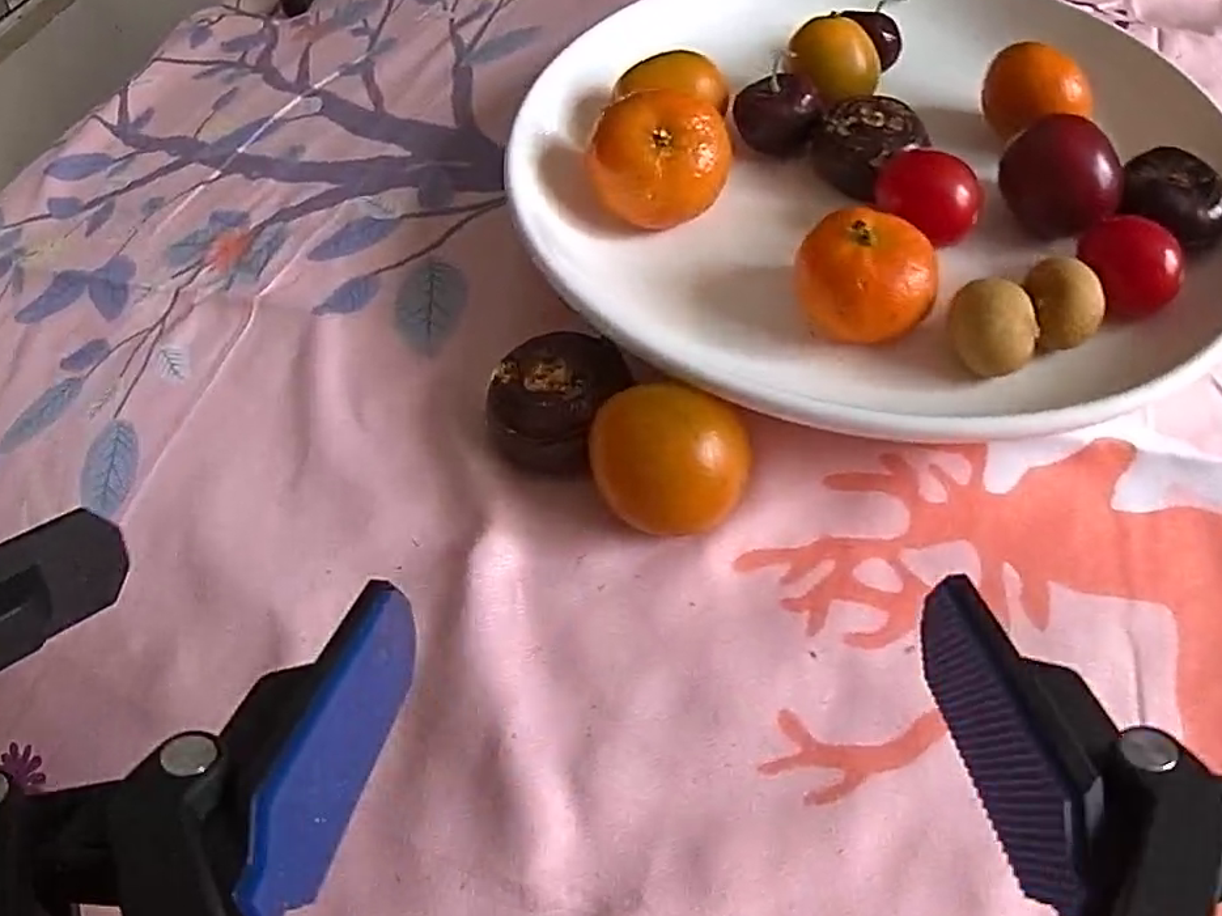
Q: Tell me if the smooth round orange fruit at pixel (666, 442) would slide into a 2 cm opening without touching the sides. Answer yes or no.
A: No
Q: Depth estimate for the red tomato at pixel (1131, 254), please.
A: Around 19.8 cm
